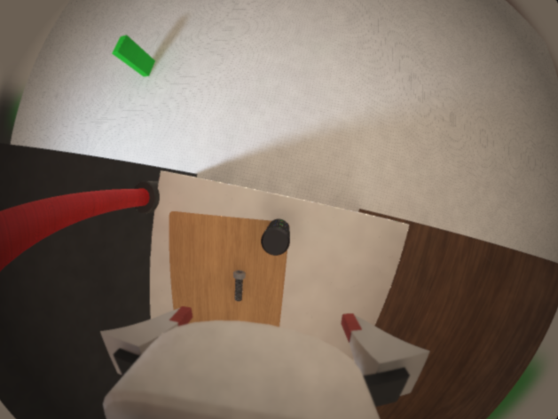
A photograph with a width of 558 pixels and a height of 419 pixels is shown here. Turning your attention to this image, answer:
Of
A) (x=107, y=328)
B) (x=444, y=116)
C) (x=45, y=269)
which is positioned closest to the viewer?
(x=45, y=269)

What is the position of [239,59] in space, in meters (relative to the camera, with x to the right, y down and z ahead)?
(-0.261, -1.009, 1.210)

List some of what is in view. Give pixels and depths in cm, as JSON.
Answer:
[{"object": "can", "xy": [276, 237], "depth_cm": 38.5}, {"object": "bolt", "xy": [239, 283], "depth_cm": 51.0}]

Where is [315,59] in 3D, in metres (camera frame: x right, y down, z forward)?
(0.243, -0.988, 1.188)

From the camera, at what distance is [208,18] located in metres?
1.184

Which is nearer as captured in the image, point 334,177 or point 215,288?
point 215,288

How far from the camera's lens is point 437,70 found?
3.721 feet

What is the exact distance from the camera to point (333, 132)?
4.022ft

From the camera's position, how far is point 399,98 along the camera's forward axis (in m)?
1.181

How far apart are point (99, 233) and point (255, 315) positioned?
0.573m

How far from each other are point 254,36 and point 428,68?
1326mm

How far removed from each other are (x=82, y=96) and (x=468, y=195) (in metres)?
3.495

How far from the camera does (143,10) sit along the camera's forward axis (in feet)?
3.884

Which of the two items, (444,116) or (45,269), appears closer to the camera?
(45,269)

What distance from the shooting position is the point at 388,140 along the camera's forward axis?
1211mm

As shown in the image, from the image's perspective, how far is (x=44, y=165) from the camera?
295 mm

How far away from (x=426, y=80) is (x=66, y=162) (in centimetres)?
201.1

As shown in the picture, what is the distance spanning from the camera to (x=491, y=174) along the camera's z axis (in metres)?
1.173
